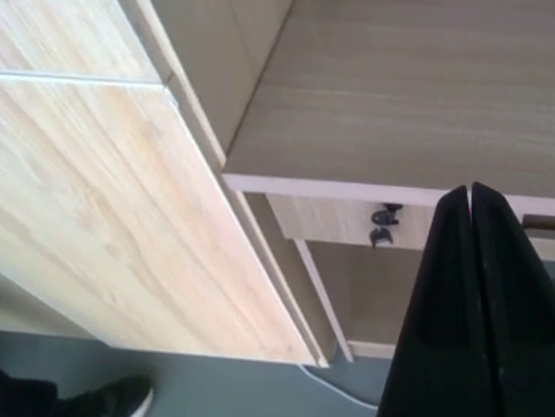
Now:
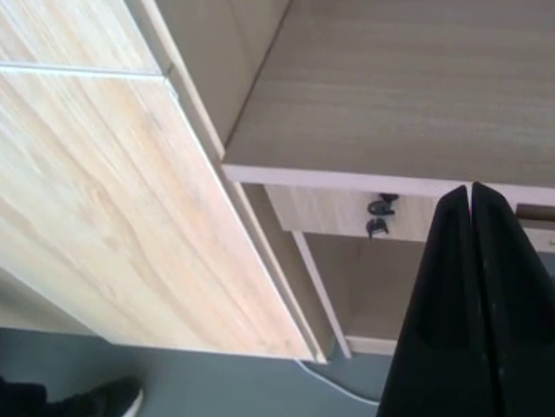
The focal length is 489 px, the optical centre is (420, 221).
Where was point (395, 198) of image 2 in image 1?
[399, 208]
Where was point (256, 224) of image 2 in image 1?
[258, 231]
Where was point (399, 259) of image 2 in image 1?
[402, 267]
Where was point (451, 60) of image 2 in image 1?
[456, 65]
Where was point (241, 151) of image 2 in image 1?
[242, 159]
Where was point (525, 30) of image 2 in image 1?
[532, 34]
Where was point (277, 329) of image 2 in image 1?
[278, 334]
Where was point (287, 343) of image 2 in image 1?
[289, 347]
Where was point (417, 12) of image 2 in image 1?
[421, 16]
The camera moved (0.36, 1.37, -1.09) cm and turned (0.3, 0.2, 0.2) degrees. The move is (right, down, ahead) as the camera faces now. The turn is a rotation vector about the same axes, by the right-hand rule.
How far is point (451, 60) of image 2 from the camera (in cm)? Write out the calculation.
Same point in image 1: (456, 65)
Lens distortion: small
Corrected for the turn = (456, 65) rotated by (-0.3, -0.2, -0.2) degrees = (454, 68)
Shift in y = 68 − 60 = 8 px, too small to triangulate
Estimated depth ≈ 61.9 cm
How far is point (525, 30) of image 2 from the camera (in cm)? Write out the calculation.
Same point in image 1: (532, 34)
Lens distortion: small
Corrected for the turn = (532, 34) rotated by (-0.3, -0.2, -0.2) degrees = (529, 37)
Shift in y = 37 − 30 = 7 px, too small to triangulate
Estimated depth ≈ 65.8 cm
